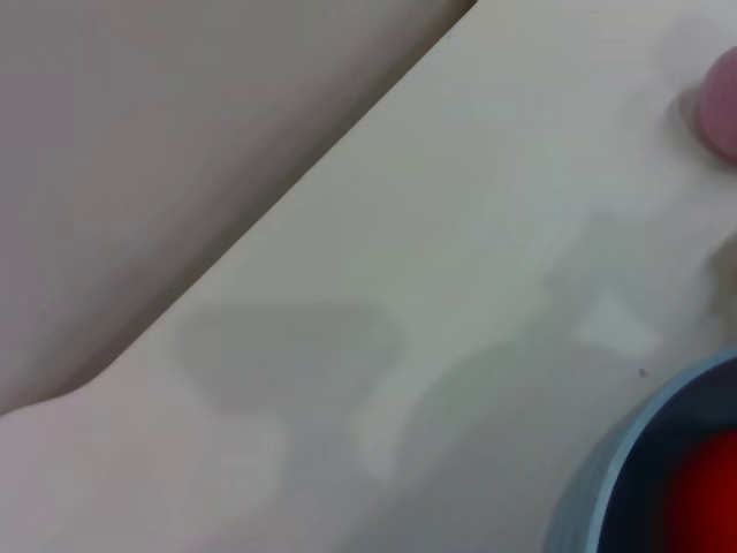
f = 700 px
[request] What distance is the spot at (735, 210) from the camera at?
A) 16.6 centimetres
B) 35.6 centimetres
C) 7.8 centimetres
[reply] B)
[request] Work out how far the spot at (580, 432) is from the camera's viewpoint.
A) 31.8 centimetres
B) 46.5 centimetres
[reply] A)
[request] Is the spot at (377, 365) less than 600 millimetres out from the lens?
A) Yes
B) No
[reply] A)
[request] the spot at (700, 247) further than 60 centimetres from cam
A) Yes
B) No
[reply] B)
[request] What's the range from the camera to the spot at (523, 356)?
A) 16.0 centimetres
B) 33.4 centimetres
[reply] B)
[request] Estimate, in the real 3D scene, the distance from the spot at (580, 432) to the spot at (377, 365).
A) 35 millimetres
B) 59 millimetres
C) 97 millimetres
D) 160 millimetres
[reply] C)
